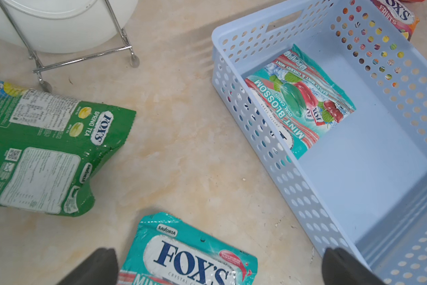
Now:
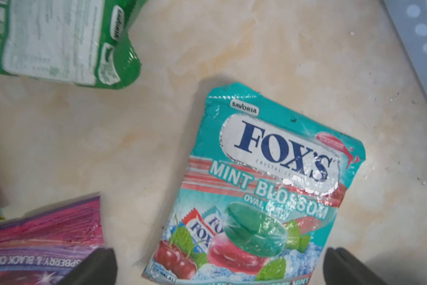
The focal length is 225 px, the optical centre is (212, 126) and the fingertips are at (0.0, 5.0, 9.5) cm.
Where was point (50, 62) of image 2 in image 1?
[32, 198]
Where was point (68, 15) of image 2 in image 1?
[54, 169]
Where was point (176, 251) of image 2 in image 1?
out of view
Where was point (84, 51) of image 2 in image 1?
[58, 191]
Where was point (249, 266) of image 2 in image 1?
out of view
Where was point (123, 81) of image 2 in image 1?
[79, 211]
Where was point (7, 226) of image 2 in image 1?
out of view
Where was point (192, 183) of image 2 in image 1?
out of view
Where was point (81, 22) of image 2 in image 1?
[62, 173]
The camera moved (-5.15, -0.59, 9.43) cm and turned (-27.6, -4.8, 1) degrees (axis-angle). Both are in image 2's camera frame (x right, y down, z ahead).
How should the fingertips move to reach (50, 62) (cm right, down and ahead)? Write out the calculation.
In image 1: (32, 198)
Lens distortion: small, but non-square pixels can throw off triangulation
Depth by eye ≈ 14.8 cm
Right of the camera ≈ -10.7 cm
Down from the camera ≈ -3.9 cm
Offset = (right, down, depth) - fingertips = (-10.7, -3.9, 14.8) - (0.0, 5.0, 9.5) = (-10.7, -8.9, 5.3) cm
Between the fingers? no
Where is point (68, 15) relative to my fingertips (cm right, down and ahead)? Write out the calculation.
In image 1: (54, 169)
Lens distortion: small, but non-square pixels can throw off triangulation
Depth by eye ≈ 14.6 cm
Right of the camera ≈ -9.4 cm
Down from the camera ≈ -6.7 cm
Offset = (right, down, depth) - fingertips = (-9.4, -6.7, 14.6) - (0.0, 5.0, 9.5) = (-9.4, -11.7, 5.1) cm
Between the fingers? no
